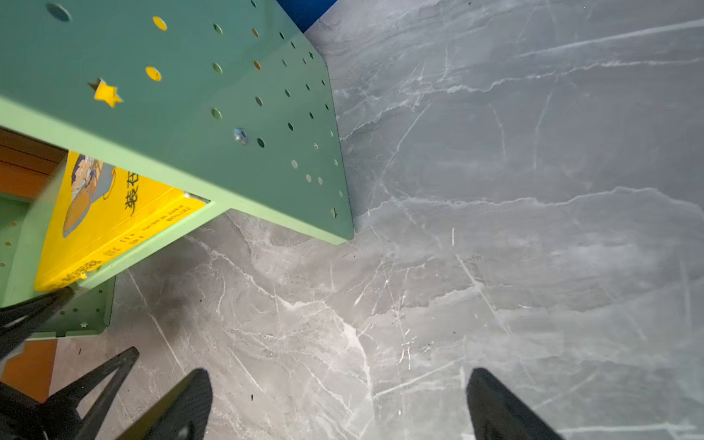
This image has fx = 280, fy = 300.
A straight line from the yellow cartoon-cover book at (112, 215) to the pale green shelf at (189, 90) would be 3.9 in long.
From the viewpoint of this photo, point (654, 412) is 5.3 in away.
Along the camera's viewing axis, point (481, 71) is 8.5 in out.
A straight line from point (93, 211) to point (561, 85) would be 12.8 in long.
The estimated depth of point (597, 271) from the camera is 6.2 in.
